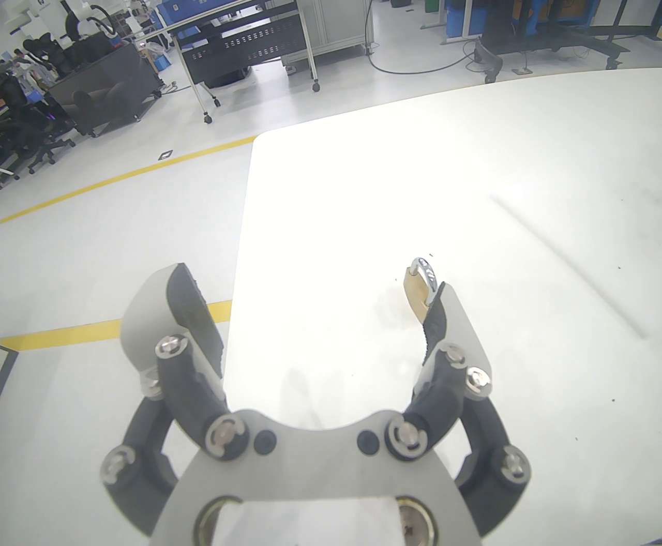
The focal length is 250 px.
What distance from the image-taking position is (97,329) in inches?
46.58

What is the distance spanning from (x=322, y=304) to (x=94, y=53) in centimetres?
401.4

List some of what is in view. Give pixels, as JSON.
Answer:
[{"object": "lock", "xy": [414, 294]}]

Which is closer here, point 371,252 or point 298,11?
point 371,252

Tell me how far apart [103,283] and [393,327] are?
1.742m

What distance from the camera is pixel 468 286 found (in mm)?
235

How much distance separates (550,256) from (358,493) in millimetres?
292

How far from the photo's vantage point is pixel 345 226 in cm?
30.0

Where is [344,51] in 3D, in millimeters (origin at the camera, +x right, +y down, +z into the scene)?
(261, -2542, 2727)

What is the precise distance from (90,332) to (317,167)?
148.7 cm

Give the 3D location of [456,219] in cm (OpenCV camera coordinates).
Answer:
(15.4, -6.0, 27.7)

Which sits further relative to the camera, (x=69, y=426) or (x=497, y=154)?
(x=69, y=426)

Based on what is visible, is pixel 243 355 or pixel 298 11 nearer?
pixel 243 355

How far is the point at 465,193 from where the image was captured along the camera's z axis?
293mm

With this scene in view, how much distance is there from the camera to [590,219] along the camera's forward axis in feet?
0.793

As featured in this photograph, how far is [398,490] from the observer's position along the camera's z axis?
5.0 cm

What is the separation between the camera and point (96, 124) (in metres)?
2.734

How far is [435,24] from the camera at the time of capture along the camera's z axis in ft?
9.144
